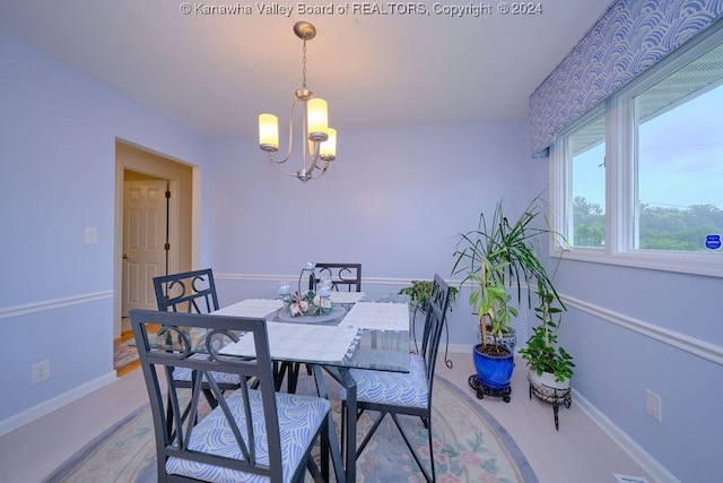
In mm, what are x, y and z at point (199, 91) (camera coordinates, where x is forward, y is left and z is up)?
(2238, 1355, 1256)

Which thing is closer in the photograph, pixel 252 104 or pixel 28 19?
pixel 28 19

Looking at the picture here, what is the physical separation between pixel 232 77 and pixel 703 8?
254 centimetres

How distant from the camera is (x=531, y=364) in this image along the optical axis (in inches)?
74.2

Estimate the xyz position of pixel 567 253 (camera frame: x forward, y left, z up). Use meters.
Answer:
(2.04, -1.57, -0.09)

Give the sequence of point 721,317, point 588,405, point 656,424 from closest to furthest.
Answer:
point 721,317 → point 656,424 → point 588,405

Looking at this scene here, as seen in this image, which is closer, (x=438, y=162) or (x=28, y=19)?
(x=28, y=19)

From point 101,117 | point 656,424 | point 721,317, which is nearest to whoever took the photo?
point 721,317

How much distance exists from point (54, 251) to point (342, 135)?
2.56 metres

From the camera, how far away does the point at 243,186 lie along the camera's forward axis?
3240 mm

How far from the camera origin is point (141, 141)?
2457mm

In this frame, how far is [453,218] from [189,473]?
2.68 metres

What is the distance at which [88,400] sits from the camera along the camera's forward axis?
1915 mm

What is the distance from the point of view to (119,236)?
3.10 meters

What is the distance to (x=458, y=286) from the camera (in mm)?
2820

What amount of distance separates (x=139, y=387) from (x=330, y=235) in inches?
81.7

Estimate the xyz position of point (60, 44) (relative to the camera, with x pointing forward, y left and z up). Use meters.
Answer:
(1.72, 1.93, 1.26)

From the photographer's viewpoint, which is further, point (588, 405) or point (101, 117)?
point (101, 117)

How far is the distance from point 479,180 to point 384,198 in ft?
3.27

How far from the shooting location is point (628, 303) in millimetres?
1497

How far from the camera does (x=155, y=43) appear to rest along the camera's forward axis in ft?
5.57

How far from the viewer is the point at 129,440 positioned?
1538 millimetres

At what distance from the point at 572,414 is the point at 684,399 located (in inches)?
29.1
